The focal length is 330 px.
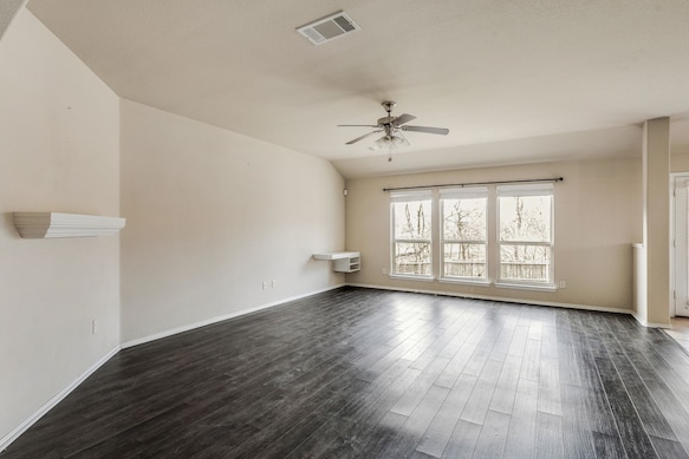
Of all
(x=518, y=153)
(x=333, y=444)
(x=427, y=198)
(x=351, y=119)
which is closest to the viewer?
(x=333, y=444)

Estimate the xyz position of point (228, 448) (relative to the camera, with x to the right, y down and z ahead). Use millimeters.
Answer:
(-698, 1326, 1959)

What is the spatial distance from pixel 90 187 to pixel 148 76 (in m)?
1.19

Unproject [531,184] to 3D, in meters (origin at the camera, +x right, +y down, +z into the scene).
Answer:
(3.39, -0.81, 6.02)

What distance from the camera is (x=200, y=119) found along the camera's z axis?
175 inches

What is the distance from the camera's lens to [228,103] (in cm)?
387

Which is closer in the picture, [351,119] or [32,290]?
[32,290]

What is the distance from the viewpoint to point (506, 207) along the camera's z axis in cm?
629

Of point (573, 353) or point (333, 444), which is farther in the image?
point (573, 353)

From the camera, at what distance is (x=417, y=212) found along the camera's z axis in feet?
23.6

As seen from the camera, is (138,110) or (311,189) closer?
(138,110)

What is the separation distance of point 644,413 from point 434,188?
5.07m

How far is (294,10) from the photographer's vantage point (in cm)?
223

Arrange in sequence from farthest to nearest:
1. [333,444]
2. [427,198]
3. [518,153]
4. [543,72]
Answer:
[427,198] > [518,153] > [543,72] > [333,444]

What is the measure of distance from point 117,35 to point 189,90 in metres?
0.98

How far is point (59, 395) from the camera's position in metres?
2.54

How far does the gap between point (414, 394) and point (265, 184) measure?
4124mm

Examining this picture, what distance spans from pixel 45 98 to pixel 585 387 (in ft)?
16.0

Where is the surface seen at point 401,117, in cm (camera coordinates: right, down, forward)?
(60, -118, 349)

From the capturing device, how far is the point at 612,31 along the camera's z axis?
8.03ft

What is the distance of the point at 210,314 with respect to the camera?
15.2 feet

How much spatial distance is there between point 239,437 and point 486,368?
230 cm

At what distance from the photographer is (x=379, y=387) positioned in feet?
9.03
